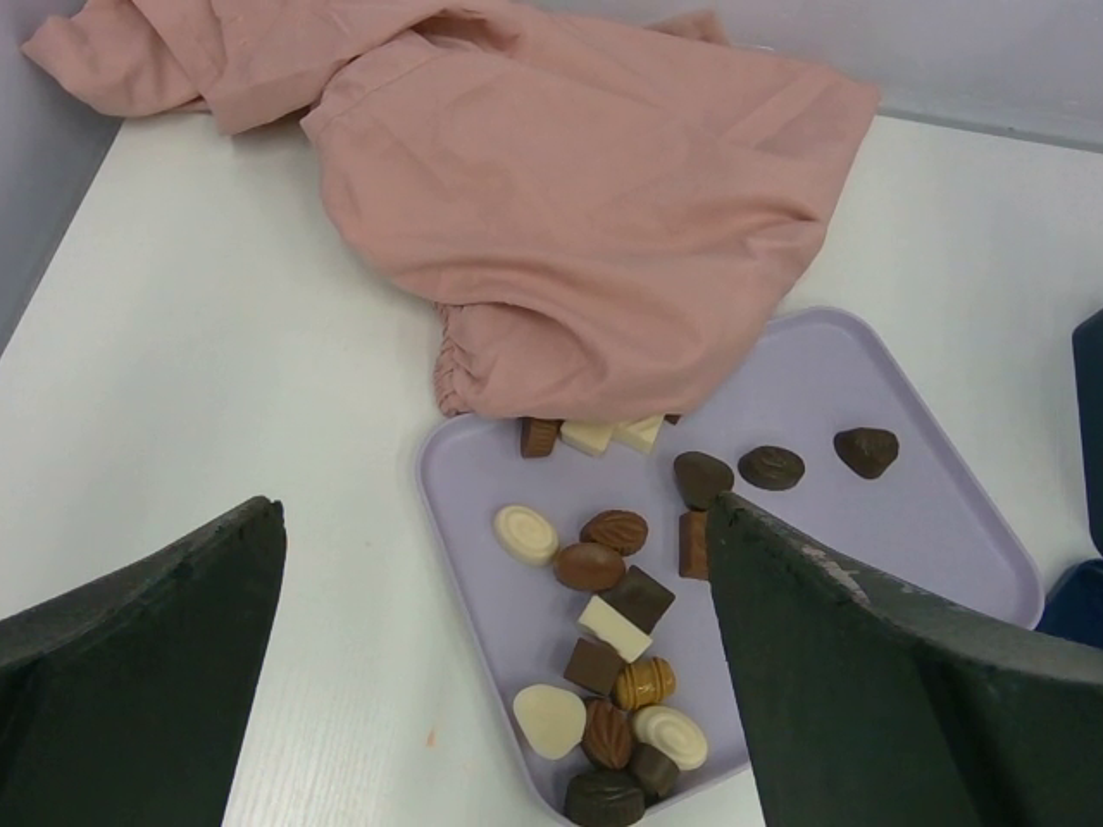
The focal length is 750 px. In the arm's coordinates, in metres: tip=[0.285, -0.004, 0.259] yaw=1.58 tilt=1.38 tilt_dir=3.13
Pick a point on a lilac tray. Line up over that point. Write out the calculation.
Lilac tray: at (817, 383)
Where the gripper would land: (461, 693)
Offset right in the image: about 0.219 m
Offset up in the image: about 0.182 m
Image right, in the arm's axes = (cos(yaw), sin(yaw)) = (cos(1.58), sin(1.58)) = (-0.009, 1.000)
Image up, in the arm's axes = (-sin(yaw), cos(yaw)) = (-1.000, -0.009)
Move = offset right * image right + offset up * image up = 0.219 * (-0.009, 1.000) + 0.182 * (-1.000, -0.009) = (-0.184, 0.217) m
Goal = tip + move = (0.285, -0.004) + (-0.184, 0.217) = (0.101, 0.213) m
Length of the move = sqrt((-0.184)^2 + 0.217^2) = 0.285 m
Lined up before the move (within 0.02 m)? 0.285 >= 0.02, so no
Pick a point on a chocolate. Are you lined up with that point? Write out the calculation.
Chocolate: at (864, 443)
Where the gripper would land: (461, 693)
Offset right in the image: about 0.230 m
Offset up in the image: about 0.134 m
Image right, in the arm's axes = (cos(yaw), sin(yaw)) = (cos(1.58), sin(1.58)) = (-0.009, 1.000)
Image up, in the arm's axes = (-sin(yaw), cos(yaw)) = (-1.000, -0.009)
Move = offset right * image right + offset up * image up = 0.230 * (-0.009, 1.000) + 0.134 * (-1.000, -0.009) = (-0.136, 0.229) m
Goal = tip + move = (0.285, -0.004) + (-0.136, 0.229) = (0.149, 0.225) m
Length of the move = sqrt((-0.136)^2 + 0.229^2) = 0.266 m
Lined up (within 0.02 m)? 0.266 >= 0.02, so no
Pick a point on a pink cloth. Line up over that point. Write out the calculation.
Pink cloth: at (585, 167)
Where the gripper would land: (461, 693)
Offset right in the image: about 0.070 m
Offset up in the image: about 0.298 m
Image right, in the arm's axes = (cos(yaw), sin(yaw)) = (cos(1.58), sin(1.58)) = (-0.009, 1.000)
Image up, in the arm's axes = (-sin(yaw), cos(yaw)) = (-1.000, -0.009)
Move = offset right * image right + offset up * image up = 0.070 * (-0.009, 1.000) + 0.298 * (-1.000, -0.009) = (-0.299, 0.067) m
Goal = tip + move = (0.285, -0.004) + (-0.299, 0.067) = (-0.014, 0.063) m
Length of the move = sqrt((-0.299)^2 + 0.067^2) = 0.306 m
Lined up before the move (within 0.02 m)? 0.306 >= 0.02, so no
